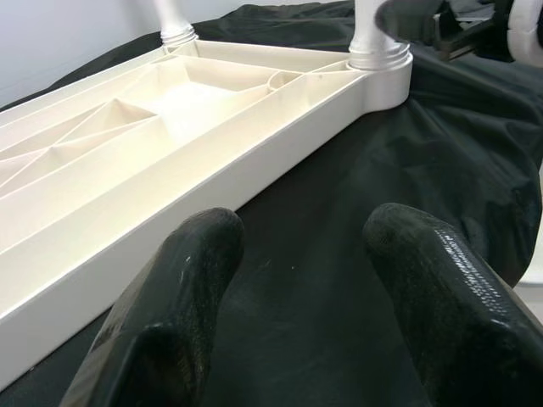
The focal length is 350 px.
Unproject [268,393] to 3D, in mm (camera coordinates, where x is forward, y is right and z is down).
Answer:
(154, -2, 86)

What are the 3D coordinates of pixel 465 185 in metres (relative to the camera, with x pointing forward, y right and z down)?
(0.229, 0.128, -0.011)

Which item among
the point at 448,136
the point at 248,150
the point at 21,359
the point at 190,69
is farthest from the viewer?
the point at 190,69

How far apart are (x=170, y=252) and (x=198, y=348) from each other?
0.019 m

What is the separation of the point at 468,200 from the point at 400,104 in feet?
0.423

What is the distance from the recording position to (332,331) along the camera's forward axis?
17.0 centimetres

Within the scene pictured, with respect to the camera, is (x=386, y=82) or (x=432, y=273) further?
(x=386, y=82)

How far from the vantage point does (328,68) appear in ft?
1.012

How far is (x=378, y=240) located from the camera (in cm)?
9.2

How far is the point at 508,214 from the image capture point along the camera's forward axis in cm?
21.2

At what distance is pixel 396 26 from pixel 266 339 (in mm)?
225

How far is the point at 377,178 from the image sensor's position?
24.5cm

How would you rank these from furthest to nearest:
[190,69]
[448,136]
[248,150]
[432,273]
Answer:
1. [190,69]
2. [448,136]
3. [248,150]
4. [432,273]

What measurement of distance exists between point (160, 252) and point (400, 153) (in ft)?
0.760

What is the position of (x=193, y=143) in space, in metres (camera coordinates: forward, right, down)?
(0.219, -0.051, -0.037)

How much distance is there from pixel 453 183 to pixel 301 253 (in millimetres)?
116

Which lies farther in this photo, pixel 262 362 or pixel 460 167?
pixel 460 167

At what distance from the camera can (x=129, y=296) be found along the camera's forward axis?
6.2 centimetres

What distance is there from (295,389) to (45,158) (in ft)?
0.828

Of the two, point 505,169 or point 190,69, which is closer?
point 505,169

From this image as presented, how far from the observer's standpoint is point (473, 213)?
0.213 metres

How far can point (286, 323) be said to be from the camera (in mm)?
177

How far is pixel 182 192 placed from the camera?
0.182 m
